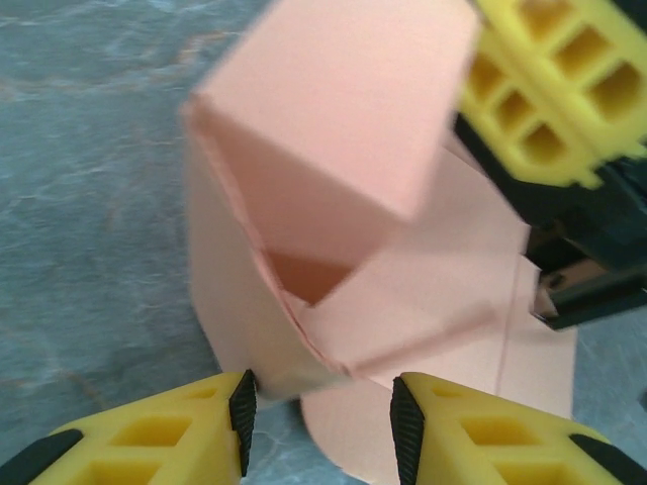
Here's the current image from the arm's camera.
- From the camera, how far is the box at 344,121?
- about 6.3 centimeters
- For this image, determine the depth of point 451,79.
- about 7.8 centimeters
- What is the distance between the camera and point 226,421?
- about 7.5 centimeters
- Tell me the distance from the camera to point 50,167.
- about 14.0 centimeters
- Which one is more distant from the lens: point 78,148 or point 449,313?
- point 449,313
- Depth estimate for point 557,254, please.
- about 13.4 centimeters
- What depth does the camera see point 58,278 at?
- about 13.0 centimeters
- The box at 344,121 and point 451,79: distance?
- about 2.9 centimeters
